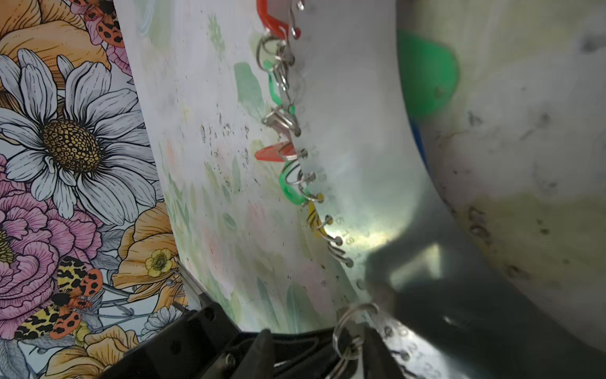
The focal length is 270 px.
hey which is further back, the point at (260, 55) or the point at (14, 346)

point at (14, 346)

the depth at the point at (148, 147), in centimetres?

63.2

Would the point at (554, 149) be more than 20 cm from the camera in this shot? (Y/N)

N.

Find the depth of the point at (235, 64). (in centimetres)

20.3

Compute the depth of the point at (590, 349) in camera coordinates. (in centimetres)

7.1

